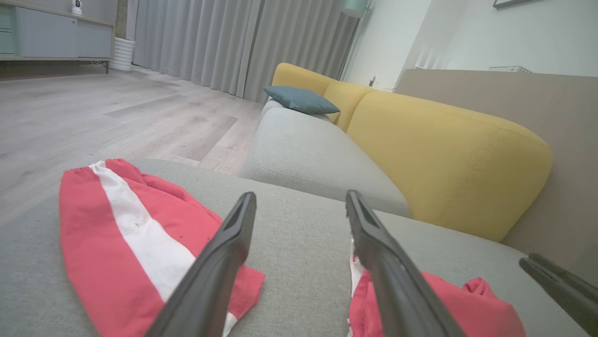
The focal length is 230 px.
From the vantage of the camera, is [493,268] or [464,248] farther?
[464,248]

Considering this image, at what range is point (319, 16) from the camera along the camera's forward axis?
320.6 centimetres

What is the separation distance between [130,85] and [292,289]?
2.781 m

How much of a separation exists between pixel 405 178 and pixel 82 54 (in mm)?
2831

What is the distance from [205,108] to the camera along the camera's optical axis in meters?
2.295

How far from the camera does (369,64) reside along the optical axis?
2.441 metres

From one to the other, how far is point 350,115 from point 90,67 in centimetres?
286.4

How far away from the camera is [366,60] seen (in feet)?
8.487

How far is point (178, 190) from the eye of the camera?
30.2 cm

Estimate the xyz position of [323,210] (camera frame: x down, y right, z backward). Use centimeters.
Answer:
(6.2, 4.6, -44.5)

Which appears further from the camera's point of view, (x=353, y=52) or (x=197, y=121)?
(x=353, y=52)

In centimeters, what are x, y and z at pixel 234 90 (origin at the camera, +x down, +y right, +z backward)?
(-136.3, -99.8, -352.0)

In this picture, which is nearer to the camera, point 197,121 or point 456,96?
point 456,96

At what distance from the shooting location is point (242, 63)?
11.045 feet

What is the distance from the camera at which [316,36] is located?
130.16 inches

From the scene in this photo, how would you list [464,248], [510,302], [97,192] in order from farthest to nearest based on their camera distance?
[464,248] → [510,302] → [97,192]

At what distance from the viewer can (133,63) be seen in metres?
3.271

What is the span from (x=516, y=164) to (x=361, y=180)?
43.4 cm

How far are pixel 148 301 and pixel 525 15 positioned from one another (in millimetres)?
1917

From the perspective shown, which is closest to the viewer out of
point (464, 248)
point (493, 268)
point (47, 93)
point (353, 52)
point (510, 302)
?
point (510, 302)

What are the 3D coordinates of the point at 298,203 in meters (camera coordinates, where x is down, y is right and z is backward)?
(0.049, -0.001, -0.443)

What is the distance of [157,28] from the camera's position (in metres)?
3.111

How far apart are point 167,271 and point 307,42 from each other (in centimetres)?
378.3
